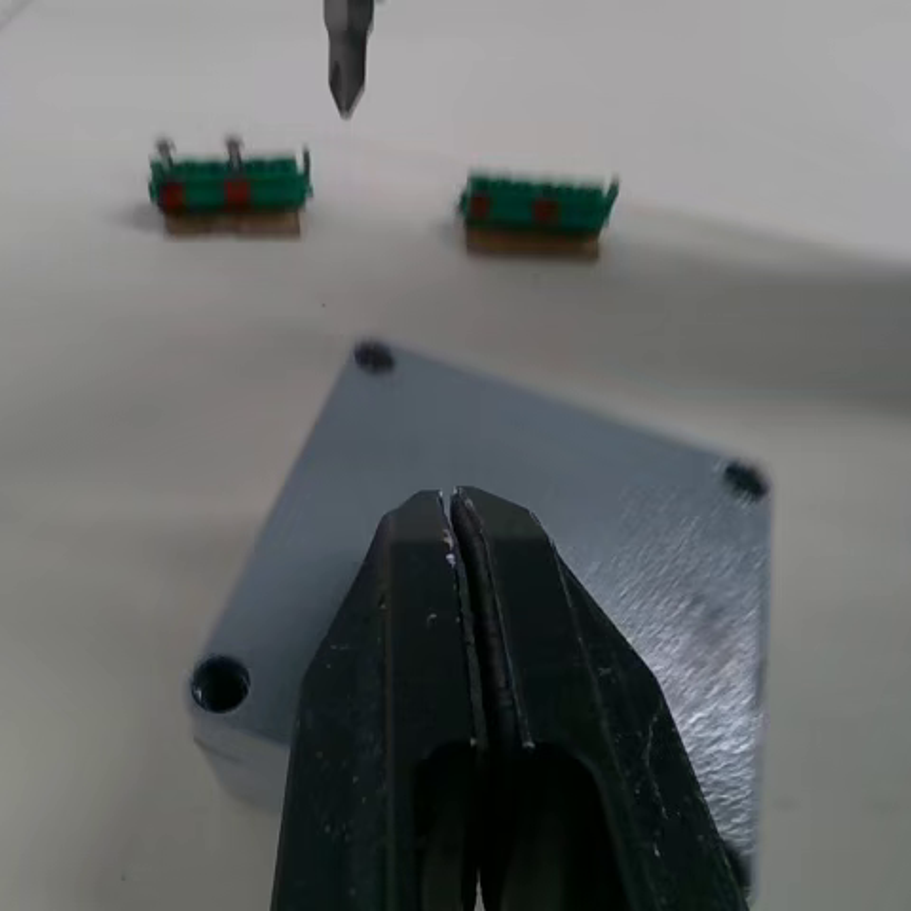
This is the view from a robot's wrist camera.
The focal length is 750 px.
gripper aperture needed for the green terminal block seen at x=513, y=213?
Options: 0.02 meters | 0.04 meters
0.02 meters
how long is the thing, the green terminal block seen at x=513, y=213
Options: 0.05 meters | 0.02 meters
0.05 meters
Please identify which of the small metal screw seen at x=744, y=479 and the green terminal block seen at x=513, y=213 is nearest the camera.
Options: the small metal screw | the green terminal block
the small metal screw
